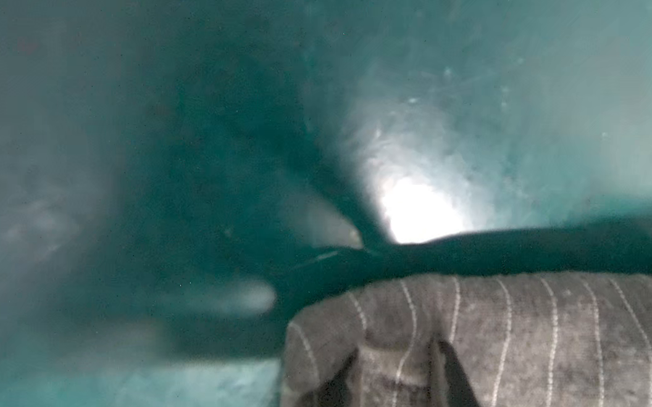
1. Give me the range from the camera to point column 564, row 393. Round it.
10 centimeters from the camera.
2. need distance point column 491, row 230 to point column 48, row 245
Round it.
approx 8 centimeters
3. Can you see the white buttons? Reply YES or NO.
NO
